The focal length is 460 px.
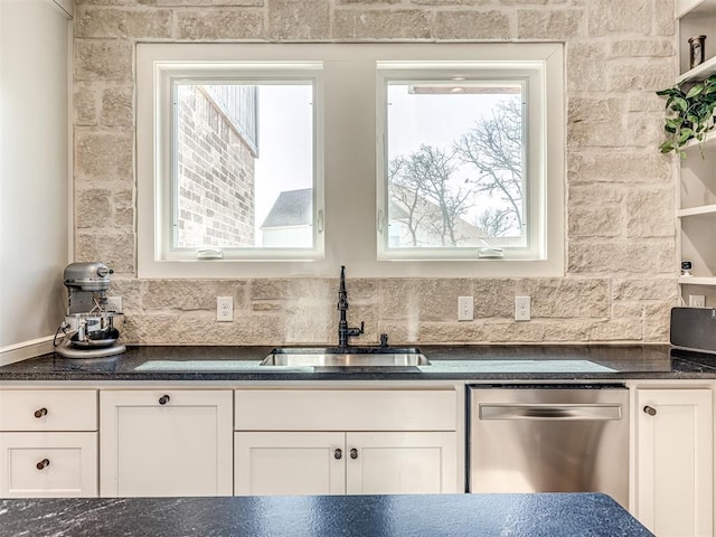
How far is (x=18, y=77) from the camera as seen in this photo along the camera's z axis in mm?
1998

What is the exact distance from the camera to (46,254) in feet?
7.10

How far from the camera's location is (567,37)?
2342 millimetres

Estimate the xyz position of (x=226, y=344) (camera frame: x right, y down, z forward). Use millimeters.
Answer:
(-661, 380, 2334)

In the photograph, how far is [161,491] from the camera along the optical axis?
1.74 m

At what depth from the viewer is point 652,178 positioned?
2332 mm

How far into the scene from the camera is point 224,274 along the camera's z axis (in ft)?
7.68

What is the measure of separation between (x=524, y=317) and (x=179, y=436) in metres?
1.66

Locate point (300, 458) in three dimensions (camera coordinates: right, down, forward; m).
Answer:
(-0.22, 0.71, 1.74)

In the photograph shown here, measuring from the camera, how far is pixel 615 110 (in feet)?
7.66

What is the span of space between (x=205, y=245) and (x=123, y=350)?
0.65 m

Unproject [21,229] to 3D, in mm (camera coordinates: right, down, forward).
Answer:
(-1460, -168, 2016)

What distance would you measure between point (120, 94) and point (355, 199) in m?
1.29

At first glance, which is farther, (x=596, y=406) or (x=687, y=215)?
(x=687, y=215)

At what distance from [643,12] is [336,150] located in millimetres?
1692

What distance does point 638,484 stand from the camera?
1.74m

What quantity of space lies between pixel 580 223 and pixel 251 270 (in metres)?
1.68

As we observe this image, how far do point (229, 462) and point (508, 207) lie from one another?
1.80 metres

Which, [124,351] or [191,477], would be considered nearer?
[191,477]

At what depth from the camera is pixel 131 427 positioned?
174 centimetres

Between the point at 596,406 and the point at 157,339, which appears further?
the point at 157,339
